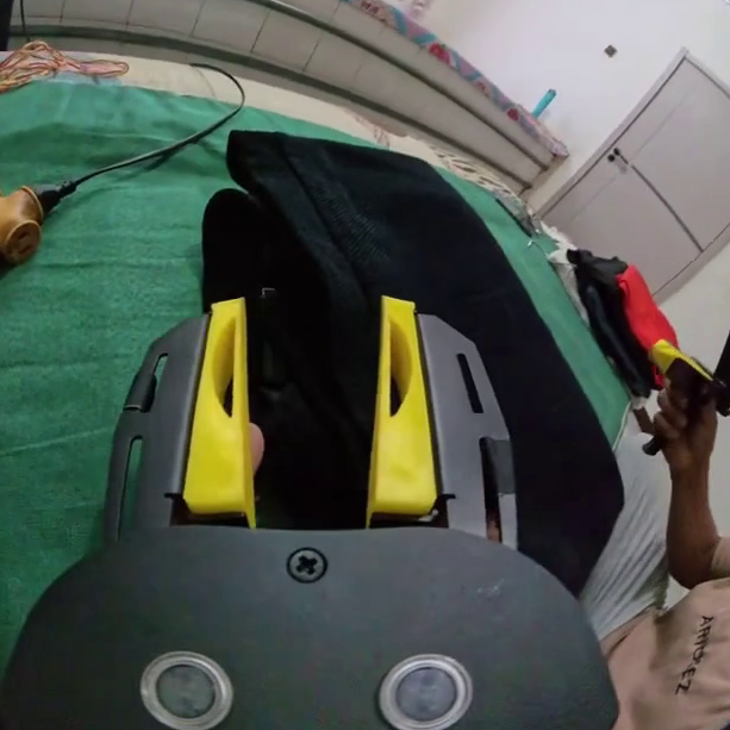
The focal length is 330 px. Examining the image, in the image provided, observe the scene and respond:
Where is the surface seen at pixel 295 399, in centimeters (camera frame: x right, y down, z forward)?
(-5.0, 2.6, 24.3)

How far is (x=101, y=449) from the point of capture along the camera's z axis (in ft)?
0.570

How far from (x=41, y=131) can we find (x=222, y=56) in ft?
3.569

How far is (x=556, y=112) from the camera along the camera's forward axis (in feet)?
7.319

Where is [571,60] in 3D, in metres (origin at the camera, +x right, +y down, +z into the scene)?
(2.025, -2.588, 1.905)

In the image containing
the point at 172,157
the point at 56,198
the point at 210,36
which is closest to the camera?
the point at 56,198

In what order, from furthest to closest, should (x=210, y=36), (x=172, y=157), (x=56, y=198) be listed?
1. (x=210, y=36)
2. (x=172, y=157)
3. (x=56, y=198)

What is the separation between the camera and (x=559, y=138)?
2321mm

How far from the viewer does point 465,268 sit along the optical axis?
391 millimetres

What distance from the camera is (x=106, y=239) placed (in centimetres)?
23.1

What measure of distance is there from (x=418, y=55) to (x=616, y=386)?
5.225ft

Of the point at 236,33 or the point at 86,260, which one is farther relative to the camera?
the point at 236,33

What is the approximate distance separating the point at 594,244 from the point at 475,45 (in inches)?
94.94

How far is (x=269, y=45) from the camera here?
2.849 ft

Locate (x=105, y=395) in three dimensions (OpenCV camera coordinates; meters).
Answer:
(-0.177, 0.028, 0.188)

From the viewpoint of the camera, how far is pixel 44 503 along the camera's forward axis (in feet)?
0.452

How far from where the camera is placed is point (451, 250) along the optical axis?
39.7 centimetres

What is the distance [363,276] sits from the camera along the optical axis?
0.292 metres

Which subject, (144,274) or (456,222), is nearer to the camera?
(144,274)

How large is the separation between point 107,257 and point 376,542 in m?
0.308

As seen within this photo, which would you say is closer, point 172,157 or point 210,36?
point 172,157

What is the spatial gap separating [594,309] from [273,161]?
0.991m

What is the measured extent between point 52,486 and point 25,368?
0.087m
